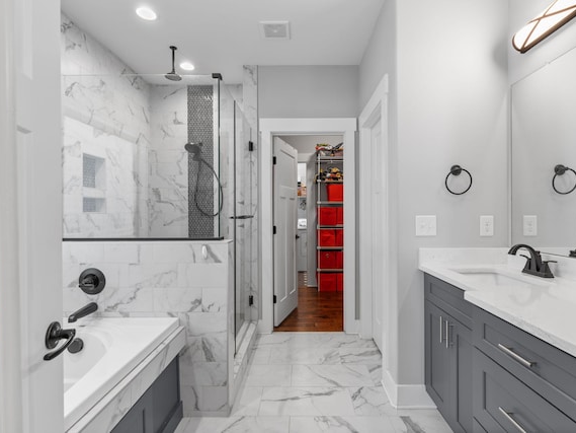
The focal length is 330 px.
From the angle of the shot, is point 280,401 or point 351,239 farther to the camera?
point 351,239

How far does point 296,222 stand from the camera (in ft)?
14.1

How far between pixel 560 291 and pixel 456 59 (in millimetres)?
1457

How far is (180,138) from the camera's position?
6.54 ft

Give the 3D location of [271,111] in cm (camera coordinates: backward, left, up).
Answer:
(-333, 16, 107)

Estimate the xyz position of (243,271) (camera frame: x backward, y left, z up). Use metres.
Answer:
(-2.92, 0.40, -0.49)

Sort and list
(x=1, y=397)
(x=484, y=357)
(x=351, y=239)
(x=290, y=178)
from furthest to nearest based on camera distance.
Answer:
(x=290, y=178) > (x=351, y=239) > (x=484, y=357) > (x=1, y=397)

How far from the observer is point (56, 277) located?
0.90 meters

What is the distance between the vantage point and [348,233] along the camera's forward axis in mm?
3223

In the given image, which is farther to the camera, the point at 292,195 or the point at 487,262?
the point at 292,195

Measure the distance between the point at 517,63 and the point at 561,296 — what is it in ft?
4.71

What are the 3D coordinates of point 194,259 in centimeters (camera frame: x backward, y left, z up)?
(-196, 56, -25)

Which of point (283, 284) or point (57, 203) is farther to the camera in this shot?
point (283, 284)

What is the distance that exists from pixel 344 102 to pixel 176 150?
1.95 meters

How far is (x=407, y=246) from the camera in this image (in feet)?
6.62

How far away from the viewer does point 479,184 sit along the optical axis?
2.02m

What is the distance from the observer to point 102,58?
295 cm

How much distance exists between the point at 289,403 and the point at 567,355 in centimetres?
167

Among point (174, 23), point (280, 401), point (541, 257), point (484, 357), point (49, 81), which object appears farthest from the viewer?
point (174, 23)

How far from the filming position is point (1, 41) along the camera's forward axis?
2.37 feet

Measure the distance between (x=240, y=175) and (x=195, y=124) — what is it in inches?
34.6

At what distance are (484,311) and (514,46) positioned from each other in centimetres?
158

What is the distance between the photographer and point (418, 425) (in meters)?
1.86
